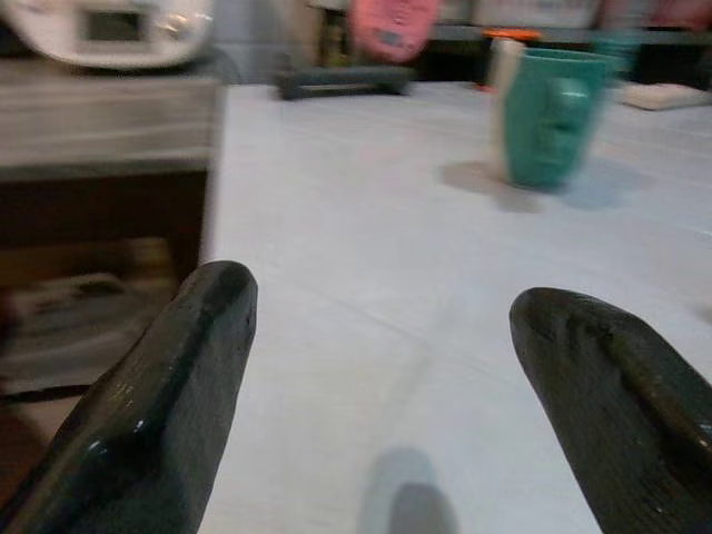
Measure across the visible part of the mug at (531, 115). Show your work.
Actual size ≈ 6.8 cm
Opposite edges: (497, 109), (594, 126)
Size in the image = sqrt((594 - 497)^2 + (126 - 109)^2) = 98 px
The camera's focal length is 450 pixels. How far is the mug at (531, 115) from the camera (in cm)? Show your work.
Depth = focal length * actual size / size in the image = 450 * 6.8 / 98 = 31.2 cm
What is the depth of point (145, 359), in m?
0.064
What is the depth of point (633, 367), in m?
0.066
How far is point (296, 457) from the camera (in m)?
0.149
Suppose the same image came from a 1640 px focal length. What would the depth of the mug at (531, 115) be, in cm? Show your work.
Depth = focal length * actual size / size in the image = 1640 * 6.8 / 98 = 113.8 cm
